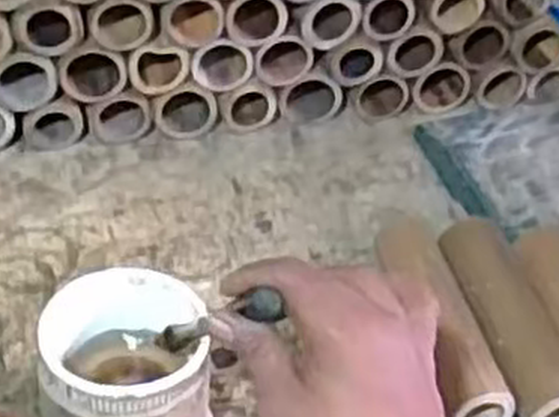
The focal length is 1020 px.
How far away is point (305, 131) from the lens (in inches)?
37.07

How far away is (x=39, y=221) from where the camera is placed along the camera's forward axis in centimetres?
82.7

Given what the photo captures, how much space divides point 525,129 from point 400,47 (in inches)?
5.67

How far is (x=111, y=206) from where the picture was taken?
84.7cm

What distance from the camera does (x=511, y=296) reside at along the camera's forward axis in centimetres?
73.6

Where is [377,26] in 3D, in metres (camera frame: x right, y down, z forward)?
(0.087, -0.161, 0.891)

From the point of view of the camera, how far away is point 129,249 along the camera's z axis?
81.0 cm

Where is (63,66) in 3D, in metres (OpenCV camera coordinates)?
(-0.175, -0.116, 0.840)

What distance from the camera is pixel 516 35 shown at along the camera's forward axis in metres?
0.943

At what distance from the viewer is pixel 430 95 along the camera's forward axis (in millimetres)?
977

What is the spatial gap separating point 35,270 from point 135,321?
0.629 feet

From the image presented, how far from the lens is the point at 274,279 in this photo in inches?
18.40

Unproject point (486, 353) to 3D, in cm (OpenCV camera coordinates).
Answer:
(14.1, 9.9, 69.3)

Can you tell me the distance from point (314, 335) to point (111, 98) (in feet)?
1.572

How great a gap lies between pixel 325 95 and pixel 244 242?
19.4 cm

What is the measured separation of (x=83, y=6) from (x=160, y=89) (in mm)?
106

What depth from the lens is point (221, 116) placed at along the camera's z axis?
0.918 meters
